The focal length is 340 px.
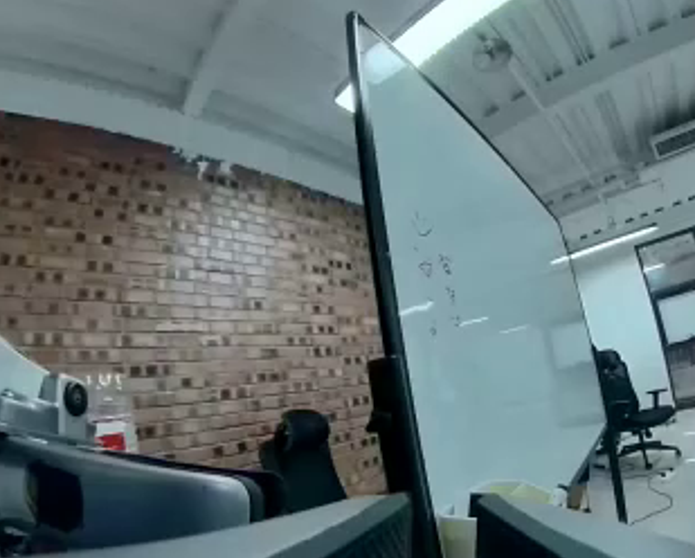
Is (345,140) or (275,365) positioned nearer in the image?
(275,365)

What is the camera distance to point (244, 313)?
1480mm

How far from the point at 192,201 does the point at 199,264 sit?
287mm

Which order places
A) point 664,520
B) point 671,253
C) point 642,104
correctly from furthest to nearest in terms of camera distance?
1. point 671,253
2. point 642,104
3. point 664,520

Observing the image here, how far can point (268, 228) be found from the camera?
170.6 centimetres

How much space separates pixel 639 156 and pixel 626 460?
2.575m

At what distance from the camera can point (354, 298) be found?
6.194 feet

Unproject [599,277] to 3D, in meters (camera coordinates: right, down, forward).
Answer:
(2.875, -0.105, 3.234)

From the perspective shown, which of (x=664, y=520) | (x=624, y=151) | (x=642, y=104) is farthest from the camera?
(x=624, y=151)

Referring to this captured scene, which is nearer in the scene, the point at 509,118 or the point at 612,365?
the point at 509,118

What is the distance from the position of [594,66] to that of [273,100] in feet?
5.624

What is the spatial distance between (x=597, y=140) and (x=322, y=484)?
2772 millimetres

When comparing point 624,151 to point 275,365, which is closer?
point 275,365

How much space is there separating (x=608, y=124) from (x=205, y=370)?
276.8cm

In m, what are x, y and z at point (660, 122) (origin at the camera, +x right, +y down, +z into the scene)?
(2.122, -1.270, 1.717)

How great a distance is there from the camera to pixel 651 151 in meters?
1.955

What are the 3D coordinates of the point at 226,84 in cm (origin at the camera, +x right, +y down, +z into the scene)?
(-63.3, -95.5, 165.9)

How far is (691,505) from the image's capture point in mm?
921

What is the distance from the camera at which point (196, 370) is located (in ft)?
4.186

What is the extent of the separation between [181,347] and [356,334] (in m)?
0.861

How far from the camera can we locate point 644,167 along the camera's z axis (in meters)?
2.023

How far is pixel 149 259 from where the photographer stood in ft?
4.320

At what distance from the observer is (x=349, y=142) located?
7.215ft
